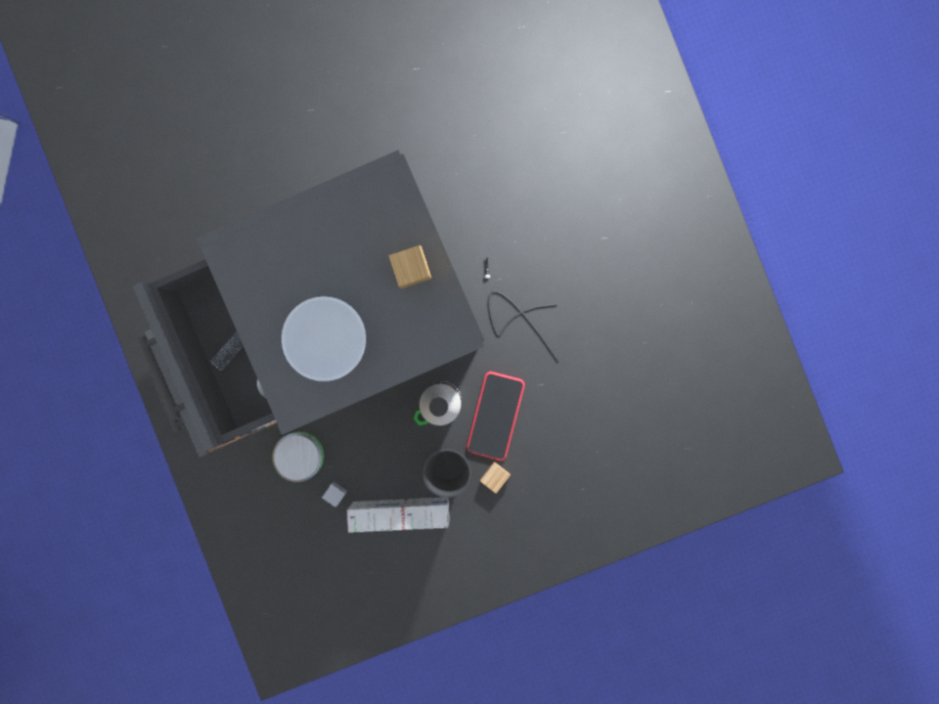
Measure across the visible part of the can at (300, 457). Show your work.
True size ~ 8.7 cm
Opposite edges: (273, 457), (323, 457)
Size in pixels = 323 - 273 = 50 px
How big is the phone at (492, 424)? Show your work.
True size ~ 14.5 cm
Opposite edges: (485, 456), (505, 376)
Size in pixels = sqrt((505 - 485)**2 + (456 - 376)**2) = 82 px
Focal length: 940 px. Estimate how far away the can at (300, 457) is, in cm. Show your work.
Distance from the camera = focal length * true size / size in pixels = 940 * 8.7 / 50 = 163.6 cm
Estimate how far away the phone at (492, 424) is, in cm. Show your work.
Distance from the camera = focal length * true size / size in pixels = 940 * 14.5 / 82 = 166.2 cm
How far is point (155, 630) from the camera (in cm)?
253.6
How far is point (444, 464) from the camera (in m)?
1.657
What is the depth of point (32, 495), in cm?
253.5
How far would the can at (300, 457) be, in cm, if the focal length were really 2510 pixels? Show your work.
Distance from the camera = focal length * true size / size in pixels = 2510 * 8.7 / 50 = 436.7 cm
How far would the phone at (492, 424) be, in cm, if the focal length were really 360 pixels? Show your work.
Distance from the camera = focal length * true size / size in pixels = 360 * 14.5 / 82 = 63.7 cm
